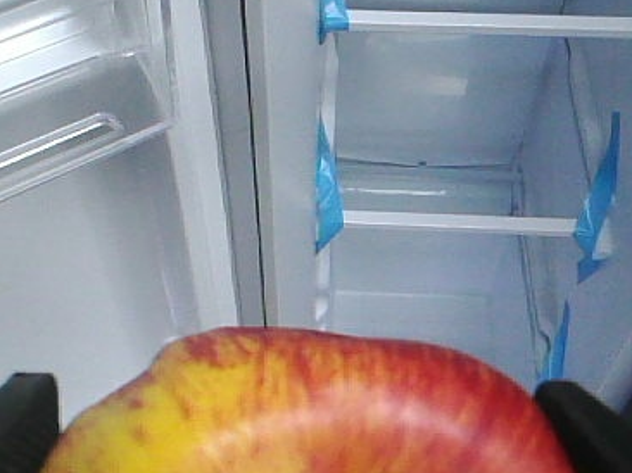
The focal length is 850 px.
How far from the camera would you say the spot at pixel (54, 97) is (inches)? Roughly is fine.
Approximately 12 inches
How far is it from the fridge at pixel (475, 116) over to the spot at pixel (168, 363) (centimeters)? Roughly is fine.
Approximately 95 centimeters
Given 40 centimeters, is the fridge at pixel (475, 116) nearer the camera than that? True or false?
False
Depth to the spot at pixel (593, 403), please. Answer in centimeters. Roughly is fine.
Approximately 11 centimeters
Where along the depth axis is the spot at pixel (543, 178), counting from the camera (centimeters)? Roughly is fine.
Approximately 96 centimeters
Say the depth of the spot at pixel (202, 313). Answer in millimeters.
Approximately 492 millimeters
